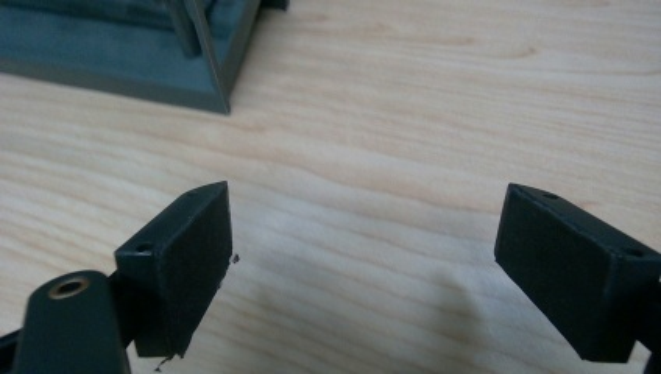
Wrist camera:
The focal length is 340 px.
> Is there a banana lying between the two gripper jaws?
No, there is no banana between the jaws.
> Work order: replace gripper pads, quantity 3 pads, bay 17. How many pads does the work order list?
The work order lists 3 pads.
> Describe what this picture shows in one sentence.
Two dark gripper jaws are held open over a pale wood-grain surface, with part of a dark, straight-edged object at the upper left.
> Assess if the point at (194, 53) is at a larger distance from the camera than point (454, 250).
Yes
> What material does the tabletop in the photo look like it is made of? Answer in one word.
Wood
